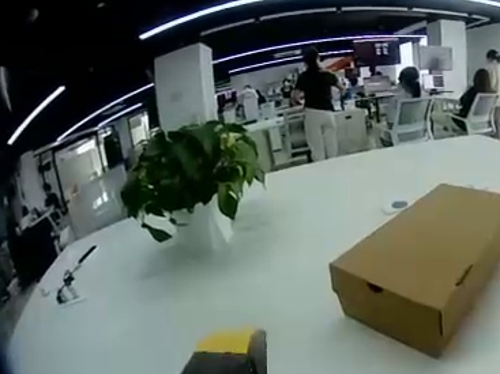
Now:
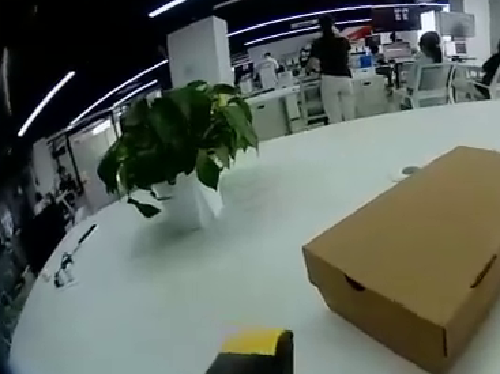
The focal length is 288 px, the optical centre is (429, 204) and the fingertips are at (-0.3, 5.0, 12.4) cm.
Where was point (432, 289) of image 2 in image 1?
[430, 287]
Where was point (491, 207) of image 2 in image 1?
[469, 232]
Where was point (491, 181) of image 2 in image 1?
[469, 213]
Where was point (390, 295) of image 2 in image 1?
[401, 293]
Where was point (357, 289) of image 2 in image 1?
[376, 291]
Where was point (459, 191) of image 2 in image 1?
[444, 221]
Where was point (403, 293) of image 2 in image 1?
[410, 290]
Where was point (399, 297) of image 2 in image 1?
[407, 293]
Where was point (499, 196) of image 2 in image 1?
[475, 224]
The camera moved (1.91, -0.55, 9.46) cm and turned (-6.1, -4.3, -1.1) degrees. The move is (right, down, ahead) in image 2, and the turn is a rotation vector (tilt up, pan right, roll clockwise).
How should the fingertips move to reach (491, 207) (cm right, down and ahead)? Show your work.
In image 1: (469, 232)
Lens distortion: small
With the camera's turn undone = (469, 232) rotated by (6.1, 4.3, 1.1) degrees = (491, 202)
Disparity in y = 202 − 207 = -5 px, too small to triangulate
Depth by eye ≈ 29.1 cm
Right of the camera = (x − centre x) × depth / focal length = (491 − 429) × 29.1 / 288 = 6.3 cm
Down from the camera = (y − centre y) × depth / focal length = (207 − 204) × 29.1 / 288 = 0.3 cm
Offset = (right, down, depth) − fingertips = (6.3, 0.3, 29.1) − (-0.3, 5.0, 12.4) = (6.6, -4.7, 16.7) cm
Would the fingertips close on that exact spot? no
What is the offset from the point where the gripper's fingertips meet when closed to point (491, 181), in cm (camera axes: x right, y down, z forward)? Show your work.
In image 1: (469, 213)
Lens distortion: small
With the camera's turn undone = (469, 213) rotated by (6.1, 4.3, 1.1) degrees = (492, 183)
Disparity in y = 183 − 181 = 2 px, too small to triangulate
Depth by eye ≈ 33.9 cm
Right of the camera = (x − centre x) × depth / focal length = (491 − 429) × 33.9 / 288 = 7.3 cm
Down from the camera = (y − centre y) × depth / focal length = (181 − 204) × 33.9 / 288 = -2.7 cm
Offset = (right, down, depth) − fingertips = (7.3, -2.7, 33.9) − (-0.3, 5.0, 12.4) = (7.6, -7.7, 21.5) cm
Would the fingertips close on that exact spot? no
